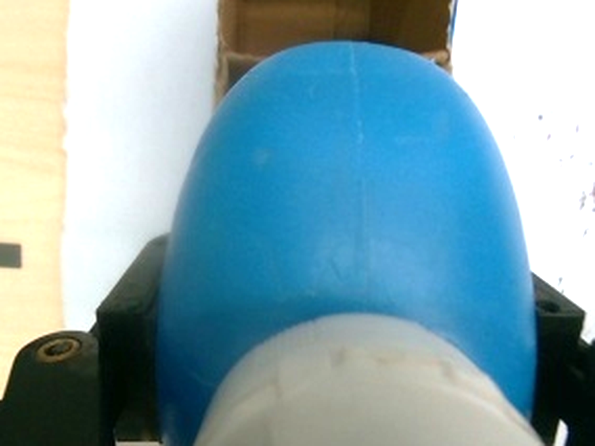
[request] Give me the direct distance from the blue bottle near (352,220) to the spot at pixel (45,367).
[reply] 5.0 centimeters
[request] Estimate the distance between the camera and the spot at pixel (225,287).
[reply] 6.7 centimeters
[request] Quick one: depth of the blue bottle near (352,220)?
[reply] 6.8 centimeters
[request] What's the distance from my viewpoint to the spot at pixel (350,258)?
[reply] 6.6 centimeters
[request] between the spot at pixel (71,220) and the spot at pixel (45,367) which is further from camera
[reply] The spot at pixel (71,220)
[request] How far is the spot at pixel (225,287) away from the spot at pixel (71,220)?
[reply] 35.3 centimeters
